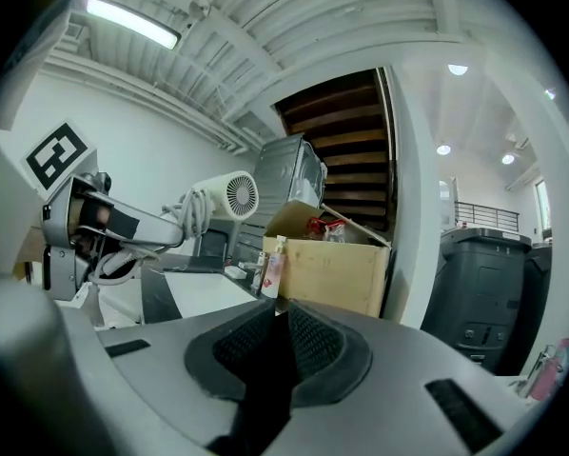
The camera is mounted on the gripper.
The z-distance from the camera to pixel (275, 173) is 44.5 inches.
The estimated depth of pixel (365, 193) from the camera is 73.9 inches.
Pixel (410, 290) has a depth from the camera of 17.7 inches.
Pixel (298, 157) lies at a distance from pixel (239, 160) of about 82.6 inches.
